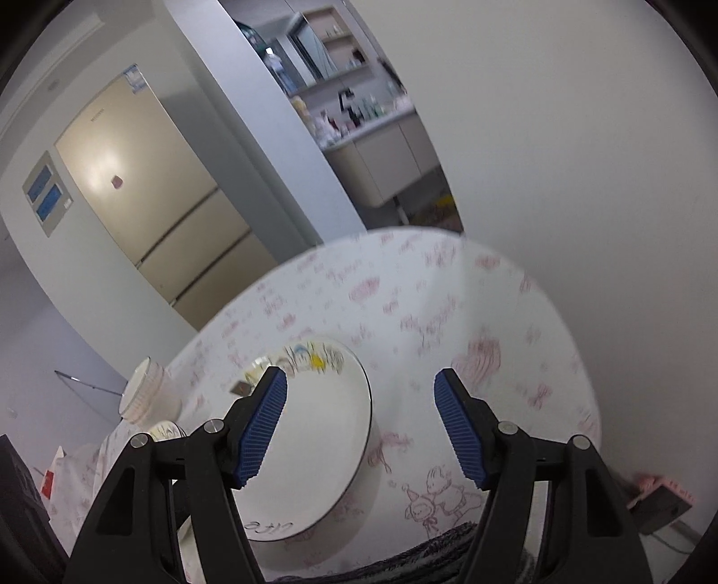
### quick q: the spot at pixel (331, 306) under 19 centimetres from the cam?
no

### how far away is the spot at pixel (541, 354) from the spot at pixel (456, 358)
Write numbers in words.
seven centimetres

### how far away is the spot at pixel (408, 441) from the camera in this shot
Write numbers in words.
eighteen centimetres

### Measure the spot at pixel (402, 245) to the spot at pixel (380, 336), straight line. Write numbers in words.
sixteen centimetres

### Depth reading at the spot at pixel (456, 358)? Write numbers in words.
twenty-two centimetres

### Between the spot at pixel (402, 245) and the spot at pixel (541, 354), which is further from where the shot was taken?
the spot at pixel (402, 245)

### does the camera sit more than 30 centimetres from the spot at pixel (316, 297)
yes

